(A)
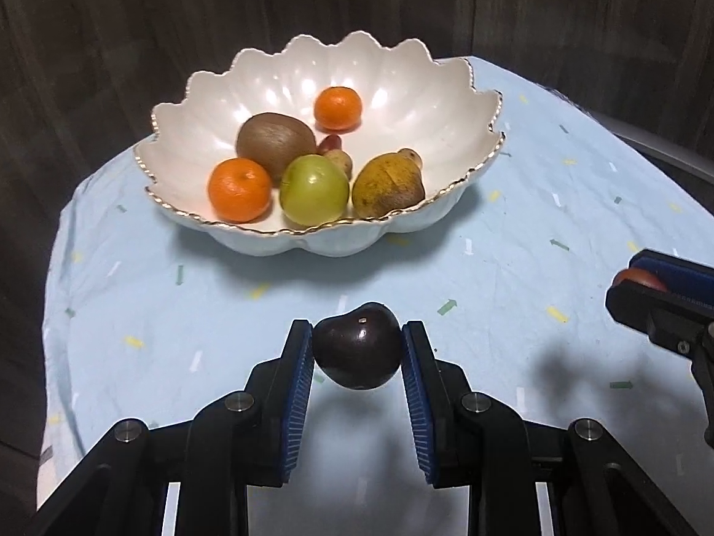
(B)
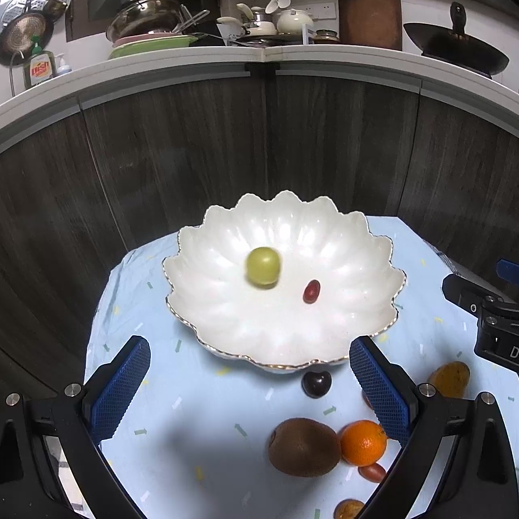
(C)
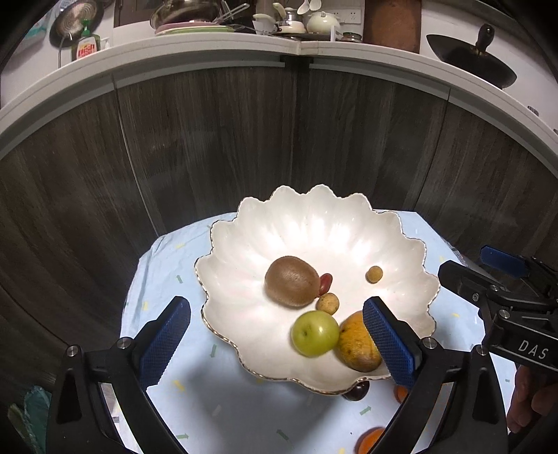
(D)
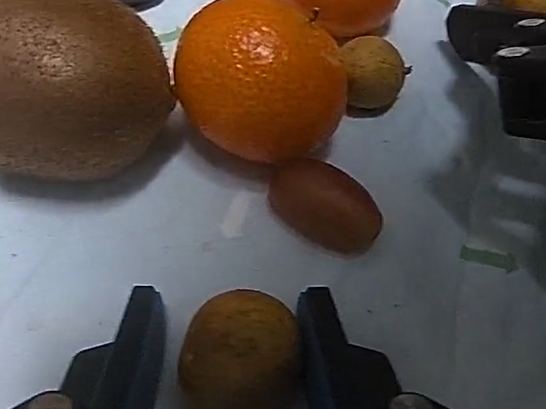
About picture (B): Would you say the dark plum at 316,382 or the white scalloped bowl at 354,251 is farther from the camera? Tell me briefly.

The more distant is the white scalloped bowl.

